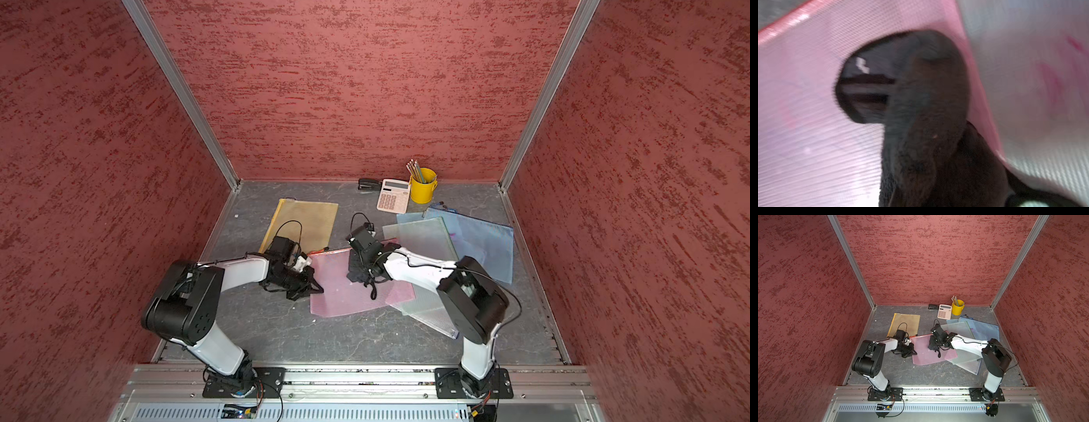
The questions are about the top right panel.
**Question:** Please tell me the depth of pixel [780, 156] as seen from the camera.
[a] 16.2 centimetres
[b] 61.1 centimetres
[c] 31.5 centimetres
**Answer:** [a] 16.2 centimetres

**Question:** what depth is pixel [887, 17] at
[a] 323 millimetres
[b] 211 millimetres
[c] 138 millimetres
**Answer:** [c] 138 millimetres

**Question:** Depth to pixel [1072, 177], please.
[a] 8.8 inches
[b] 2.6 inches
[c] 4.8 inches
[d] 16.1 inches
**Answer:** [c] 4.8 inches

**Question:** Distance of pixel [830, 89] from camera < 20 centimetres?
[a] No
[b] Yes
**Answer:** [b] Yes

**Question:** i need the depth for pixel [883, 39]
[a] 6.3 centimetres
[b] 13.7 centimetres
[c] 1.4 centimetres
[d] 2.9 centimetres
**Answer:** [b] 13.7 centimetres

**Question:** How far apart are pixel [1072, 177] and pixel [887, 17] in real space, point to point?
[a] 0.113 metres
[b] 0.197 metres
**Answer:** [b] 0.197 metres

